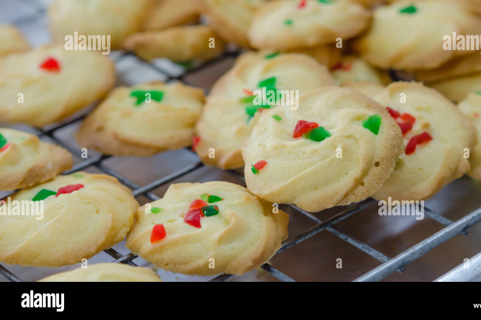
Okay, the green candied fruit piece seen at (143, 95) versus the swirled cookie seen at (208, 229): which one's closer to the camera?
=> swirled cookie
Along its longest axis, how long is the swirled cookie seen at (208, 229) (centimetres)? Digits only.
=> 5.5
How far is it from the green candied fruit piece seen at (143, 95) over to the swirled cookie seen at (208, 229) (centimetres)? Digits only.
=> 9.3
